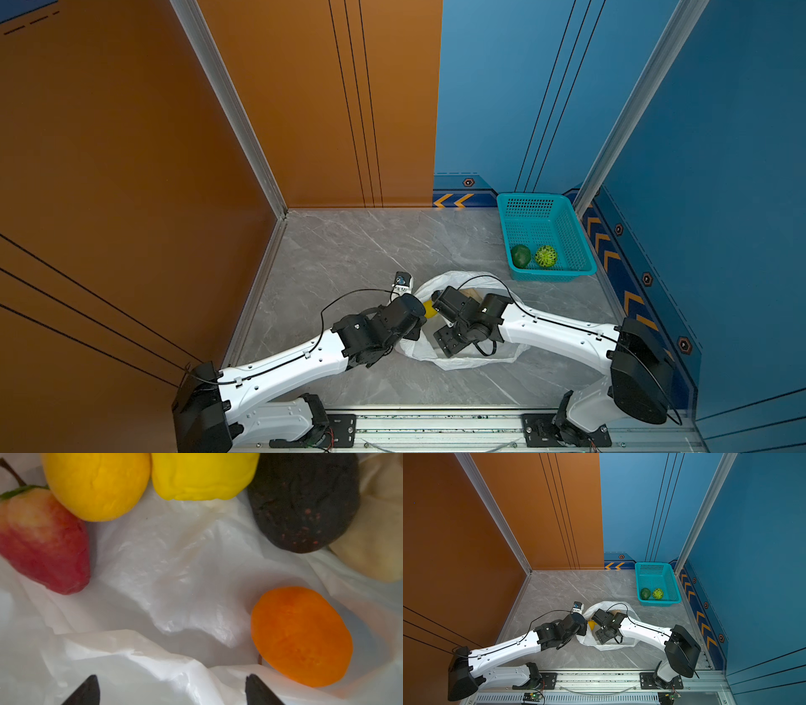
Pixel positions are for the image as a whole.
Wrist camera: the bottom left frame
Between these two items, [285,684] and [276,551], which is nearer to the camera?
[285,684]

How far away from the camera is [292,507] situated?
0.114 m

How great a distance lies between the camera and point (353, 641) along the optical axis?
0.610 ft

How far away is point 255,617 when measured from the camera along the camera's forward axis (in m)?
0.146

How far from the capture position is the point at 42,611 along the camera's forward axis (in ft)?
0.476

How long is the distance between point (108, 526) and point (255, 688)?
0.142 metres

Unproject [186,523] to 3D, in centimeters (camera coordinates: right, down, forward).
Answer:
(-1.3, -4.2, 15.2)

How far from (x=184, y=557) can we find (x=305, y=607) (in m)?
0.091

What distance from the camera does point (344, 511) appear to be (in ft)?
0.376

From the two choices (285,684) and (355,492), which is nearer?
(355,492)

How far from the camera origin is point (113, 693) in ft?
0.536

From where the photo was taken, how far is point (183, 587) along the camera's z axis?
0.159m

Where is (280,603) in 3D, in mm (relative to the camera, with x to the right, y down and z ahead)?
(52, 16, 139)

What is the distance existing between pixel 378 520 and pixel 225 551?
0.090 meters

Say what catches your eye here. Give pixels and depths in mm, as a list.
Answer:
- near-black fruit [308,487]: 110 mm

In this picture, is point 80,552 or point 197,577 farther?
point 197,577

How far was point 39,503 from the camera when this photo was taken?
10.0 cm

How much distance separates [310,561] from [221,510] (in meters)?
0.084
